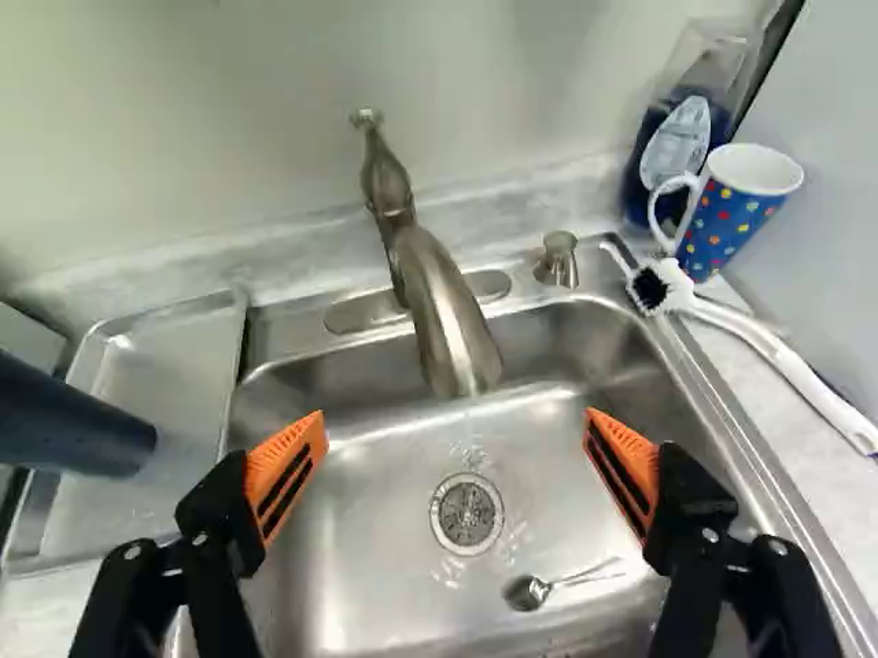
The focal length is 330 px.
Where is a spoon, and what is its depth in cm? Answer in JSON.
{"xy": [526, 592], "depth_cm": 44.3}
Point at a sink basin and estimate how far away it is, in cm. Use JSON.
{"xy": [436, 501], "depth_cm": 51.2}
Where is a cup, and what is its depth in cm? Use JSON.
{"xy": [745, 184], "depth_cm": 34.5}
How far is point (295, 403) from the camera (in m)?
0.47
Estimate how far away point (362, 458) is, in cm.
54.5
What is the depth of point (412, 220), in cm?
33.8
